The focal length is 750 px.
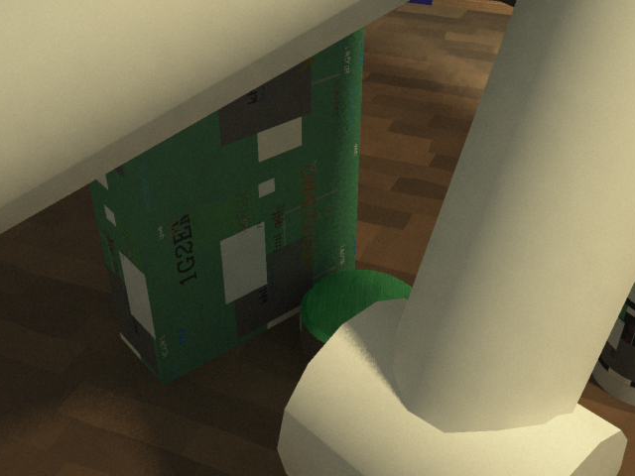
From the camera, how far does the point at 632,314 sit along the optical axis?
1.481 ft

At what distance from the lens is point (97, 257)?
607 mm

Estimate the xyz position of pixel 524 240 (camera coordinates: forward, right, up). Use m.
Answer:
(0.247, 0.068, -0.001)

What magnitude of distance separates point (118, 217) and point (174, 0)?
24.5 centimetres

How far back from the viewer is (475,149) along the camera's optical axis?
0.860 ft

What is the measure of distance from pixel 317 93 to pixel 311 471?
243mm

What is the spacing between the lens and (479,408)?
0.27 m

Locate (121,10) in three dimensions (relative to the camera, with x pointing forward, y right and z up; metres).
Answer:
(0.208, -0.055, 0.064)

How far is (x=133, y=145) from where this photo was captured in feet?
0.78

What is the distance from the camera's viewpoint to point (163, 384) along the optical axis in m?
0.49

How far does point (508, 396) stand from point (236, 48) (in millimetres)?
149

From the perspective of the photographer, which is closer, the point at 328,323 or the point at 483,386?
the point at 483,386

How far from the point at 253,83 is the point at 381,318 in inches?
4.82

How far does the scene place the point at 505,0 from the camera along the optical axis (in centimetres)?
80.8

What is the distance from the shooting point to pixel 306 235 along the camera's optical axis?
1.696 feet

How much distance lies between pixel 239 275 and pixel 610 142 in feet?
0.98

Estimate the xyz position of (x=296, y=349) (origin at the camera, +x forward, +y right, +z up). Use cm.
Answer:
(52.1, -1.5, -7.8)

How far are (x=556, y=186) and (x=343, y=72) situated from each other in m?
0.25

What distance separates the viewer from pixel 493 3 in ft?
4.12
